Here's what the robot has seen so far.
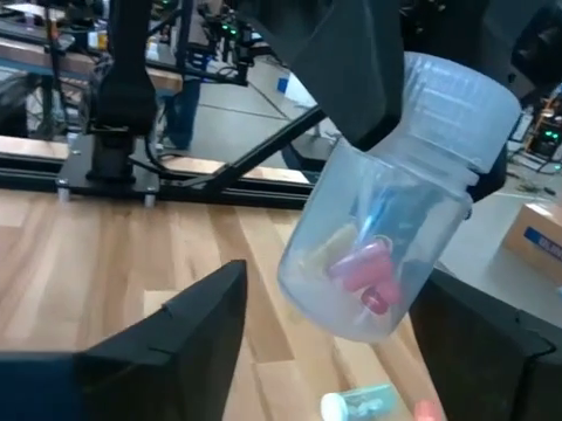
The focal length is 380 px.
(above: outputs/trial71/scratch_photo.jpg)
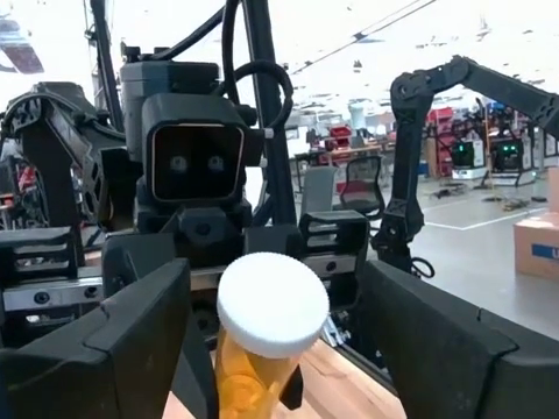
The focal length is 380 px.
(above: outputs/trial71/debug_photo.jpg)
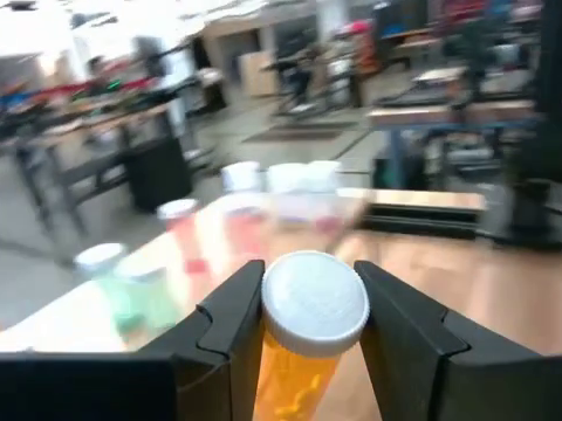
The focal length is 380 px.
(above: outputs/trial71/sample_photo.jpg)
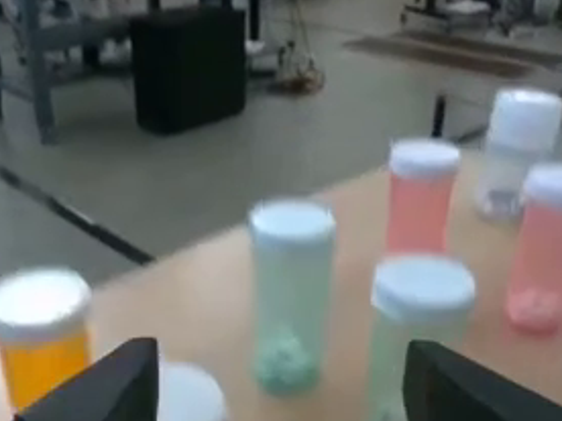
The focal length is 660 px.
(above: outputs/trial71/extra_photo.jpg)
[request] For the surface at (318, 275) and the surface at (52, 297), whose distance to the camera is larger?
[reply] The surface at (318, 275).
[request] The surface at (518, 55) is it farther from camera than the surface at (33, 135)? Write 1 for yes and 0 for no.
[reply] 1
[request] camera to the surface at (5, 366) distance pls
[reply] About 0.162 metres.
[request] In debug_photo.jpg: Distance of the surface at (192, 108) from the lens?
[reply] About 0.209 metres.
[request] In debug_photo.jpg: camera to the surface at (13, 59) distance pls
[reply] About 4.200 metres.
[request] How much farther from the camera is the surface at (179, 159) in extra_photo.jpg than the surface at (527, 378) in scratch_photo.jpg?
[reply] 3.059 metres.
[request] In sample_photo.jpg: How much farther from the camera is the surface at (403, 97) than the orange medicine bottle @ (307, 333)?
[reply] About 1.790 metres.
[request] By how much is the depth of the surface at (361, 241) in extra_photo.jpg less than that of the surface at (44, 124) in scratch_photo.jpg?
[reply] 2.119 metres.
